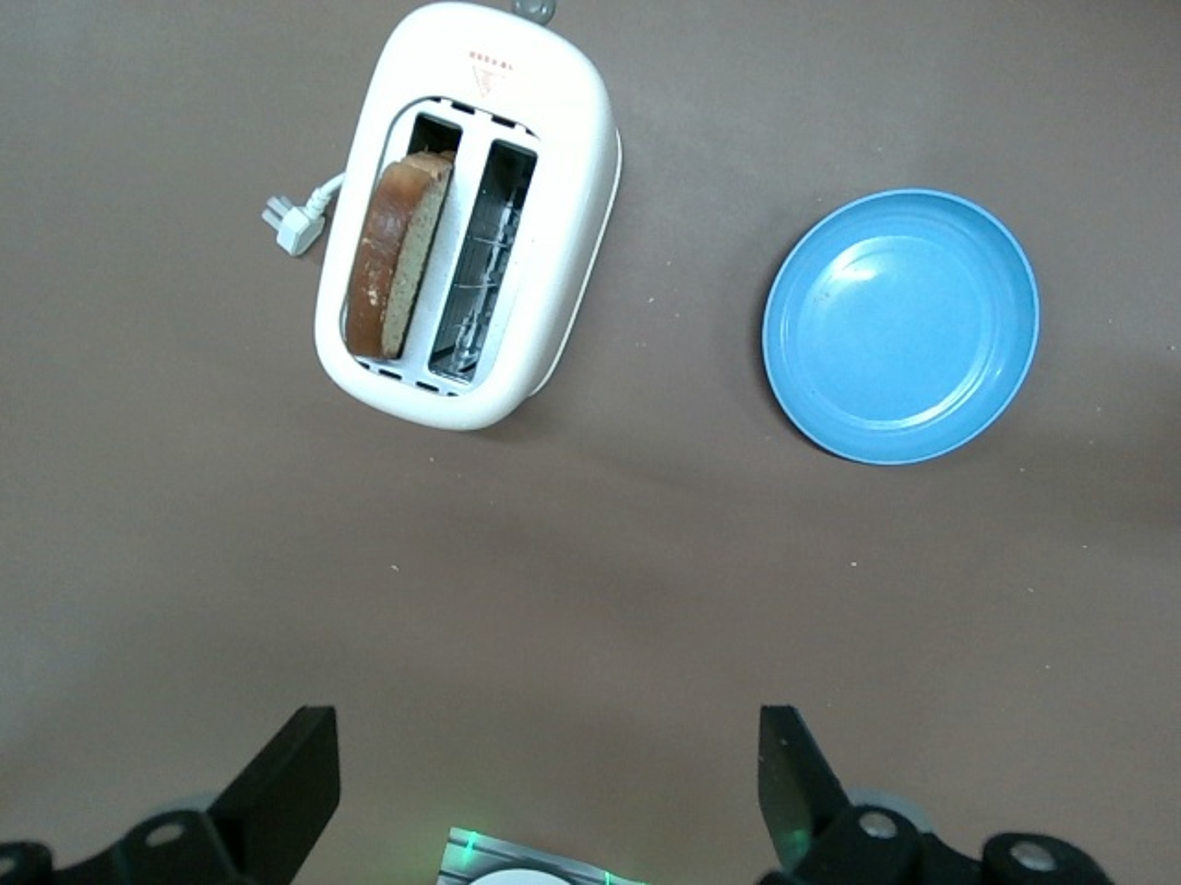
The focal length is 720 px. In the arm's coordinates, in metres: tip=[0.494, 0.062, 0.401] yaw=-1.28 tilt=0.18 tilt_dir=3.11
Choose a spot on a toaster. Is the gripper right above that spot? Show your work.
Toaster: pixel (554, 205)
Going straight down, the gripper lands at: (612, 397)
Gap right in the picture ≈ -0.024 m
Gap up in the picture ≈ 0.131 m
Picture right, in the arm's axes = (cos(yaw), sin(yaw)) = (cos(-1.28), sin(-1.28)) = (0.287, -0.958)
Picture up, in the arm's axes = (-sin(yaw), cos(yaw)) = (0.958, 0.287)
Move = gap right · picture right + gap up · picture up = -0.024 · (0.287, -0.958) + 0.131 · (0.958, 0.287) = (0.119, 0.061) m
Goal = tip + move = (0.494, 0.062) + (0.119, 0.061) = (0.613, 0.123) m
Length of the move = √(0.119² + 0.061²) = 0.134 m
Lined up (within 0.02 m)? 0.134 ≥ 0.02, so no
